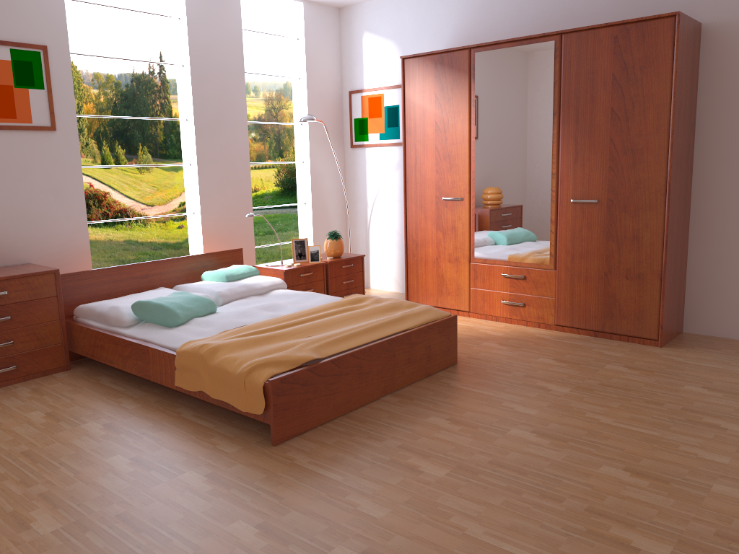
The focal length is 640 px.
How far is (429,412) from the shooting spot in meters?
3.06

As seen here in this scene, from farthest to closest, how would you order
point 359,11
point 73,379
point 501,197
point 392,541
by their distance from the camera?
point 359,11 > point 501,197 > point 73,379 > point 392,541

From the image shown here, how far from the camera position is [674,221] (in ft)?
13.0

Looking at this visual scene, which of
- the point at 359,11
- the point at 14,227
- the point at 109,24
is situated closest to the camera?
the point at 14,227

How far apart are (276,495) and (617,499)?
1.21 metres

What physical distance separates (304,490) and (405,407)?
0.88 meters

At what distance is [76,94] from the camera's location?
619 centimetres

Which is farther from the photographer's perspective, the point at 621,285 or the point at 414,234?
the point at 414,234

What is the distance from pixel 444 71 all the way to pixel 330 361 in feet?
8.86

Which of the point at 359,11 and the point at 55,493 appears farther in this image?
the point at 359,11

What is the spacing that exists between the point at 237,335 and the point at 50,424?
0.96 m

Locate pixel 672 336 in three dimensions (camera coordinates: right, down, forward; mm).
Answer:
(1976, 388, 4168)

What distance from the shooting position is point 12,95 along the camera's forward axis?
12.7ft

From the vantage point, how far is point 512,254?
180 inches

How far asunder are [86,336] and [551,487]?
276cm

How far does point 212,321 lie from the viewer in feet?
12.0

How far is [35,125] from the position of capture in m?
3.97

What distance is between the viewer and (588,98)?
407cm

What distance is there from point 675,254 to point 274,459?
2854 mm

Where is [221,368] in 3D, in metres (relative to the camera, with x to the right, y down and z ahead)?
(-0.67, 0.42, 2.90)

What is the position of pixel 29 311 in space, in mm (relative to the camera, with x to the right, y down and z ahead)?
(-1946, 196, 3667)

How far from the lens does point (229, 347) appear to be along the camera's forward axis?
120 inches

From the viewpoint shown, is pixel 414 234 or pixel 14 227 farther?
pixel 414 234
